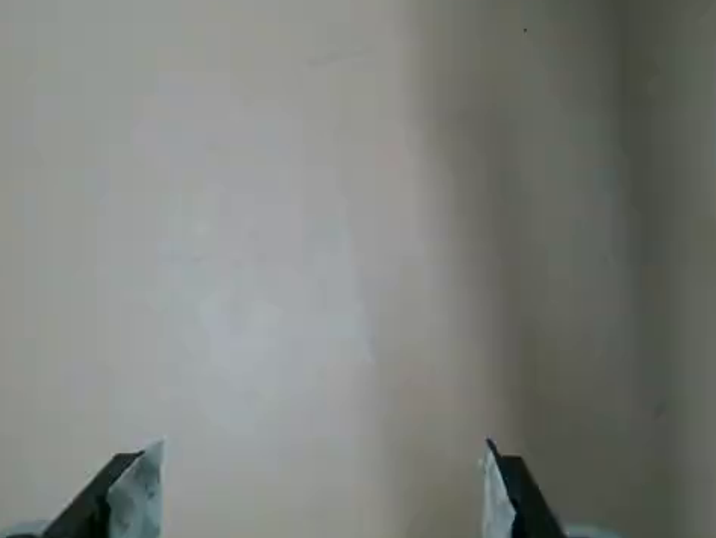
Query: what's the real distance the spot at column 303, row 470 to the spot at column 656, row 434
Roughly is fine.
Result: roughly 369 mm
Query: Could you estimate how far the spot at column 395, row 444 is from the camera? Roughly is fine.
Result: roughly 609 mm
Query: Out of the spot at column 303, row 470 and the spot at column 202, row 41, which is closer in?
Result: the spot at column 202, row 41
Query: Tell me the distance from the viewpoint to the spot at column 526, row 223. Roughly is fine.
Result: roughly 560 mm
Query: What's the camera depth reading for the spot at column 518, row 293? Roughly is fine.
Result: roughly 575 mm
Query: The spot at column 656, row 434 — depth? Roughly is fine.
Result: roughly 605 mm
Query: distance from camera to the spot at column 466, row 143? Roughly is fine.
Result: roughly 545 mm
